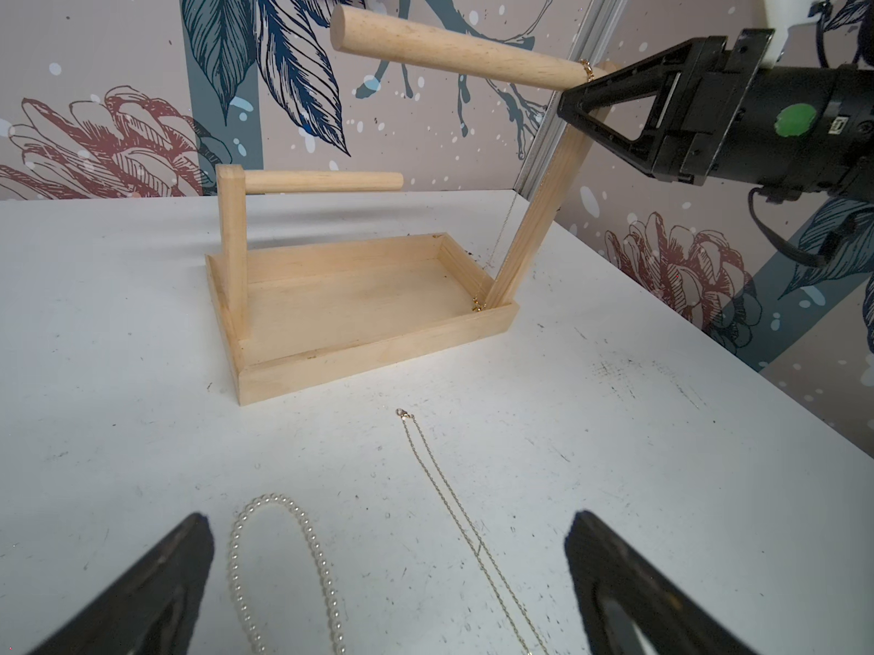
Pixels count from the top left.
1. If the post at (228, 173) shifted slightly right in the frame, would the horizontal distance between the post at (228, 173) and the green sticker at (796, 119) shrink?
yes
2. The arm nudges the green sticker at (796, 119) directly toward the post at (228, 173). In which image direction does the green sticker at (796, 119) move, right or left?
left
